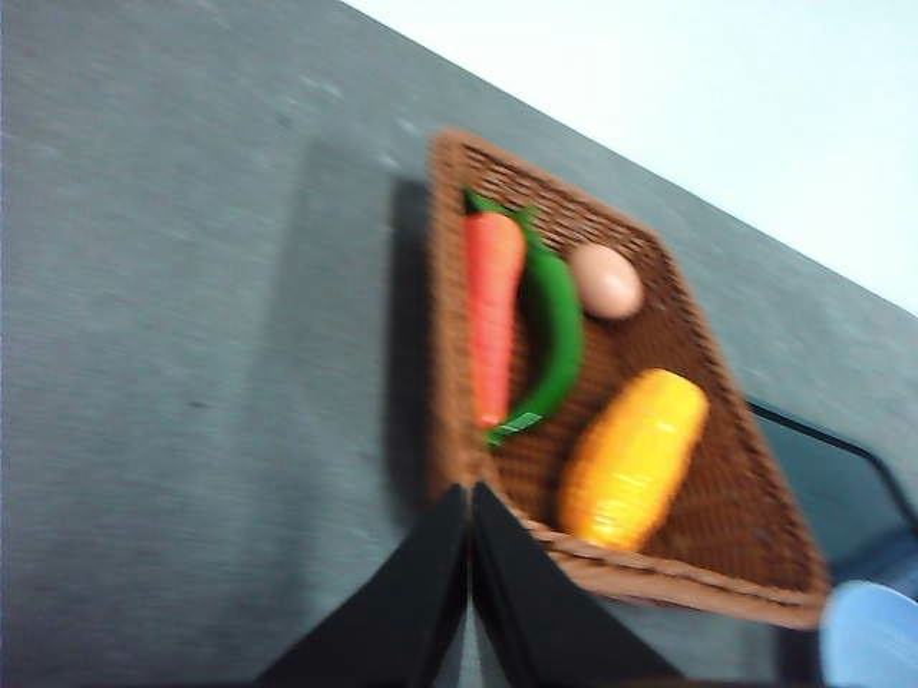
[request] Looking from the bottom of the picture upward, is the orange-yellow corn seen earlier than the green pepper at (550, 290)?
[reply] Yes
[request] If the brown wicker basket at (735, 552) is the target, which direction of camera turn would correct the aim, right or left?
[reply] Right
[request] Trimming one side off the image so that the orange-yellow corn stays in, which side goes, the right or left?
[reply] Left
